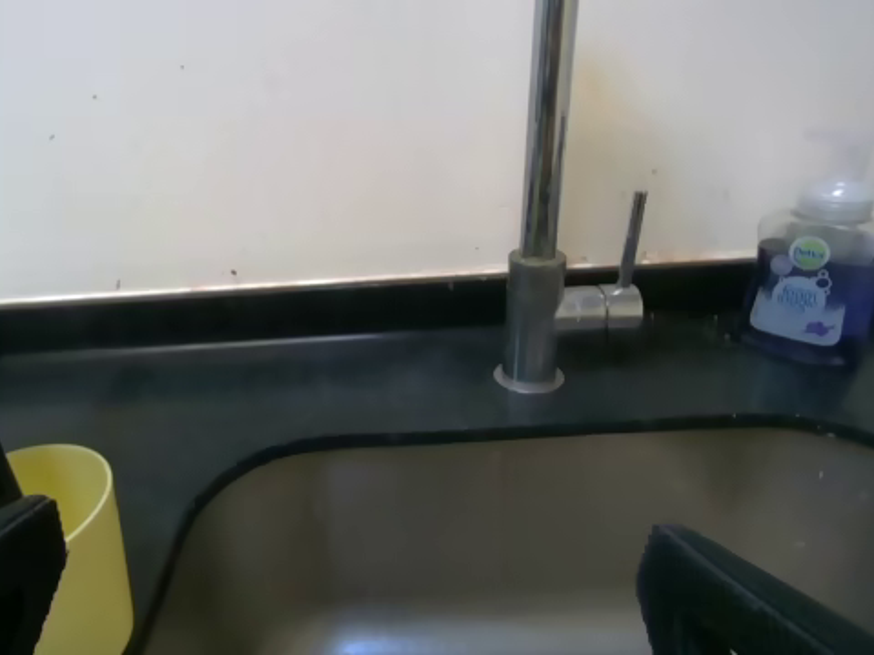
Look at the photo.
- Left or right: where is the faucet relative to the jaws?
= right
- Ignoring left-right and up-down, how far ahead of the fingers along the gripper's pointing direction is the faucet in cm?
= 28.1
